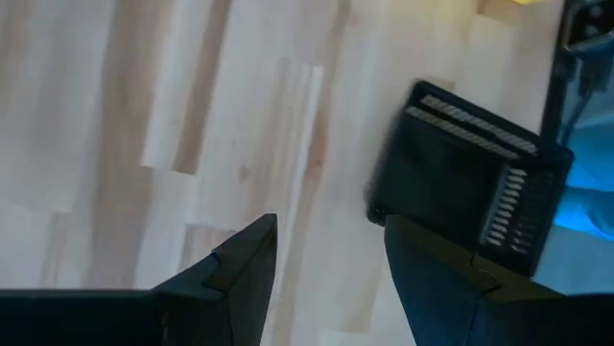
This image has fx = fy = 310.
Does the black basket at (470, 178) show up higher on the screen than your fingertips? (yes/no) Yes
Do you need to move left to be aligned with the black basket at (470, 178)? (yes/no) No
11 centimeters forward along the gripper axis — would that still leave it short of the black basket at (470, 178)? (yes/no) Yes
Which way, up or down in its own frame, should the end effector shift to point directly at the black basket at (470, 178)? Down
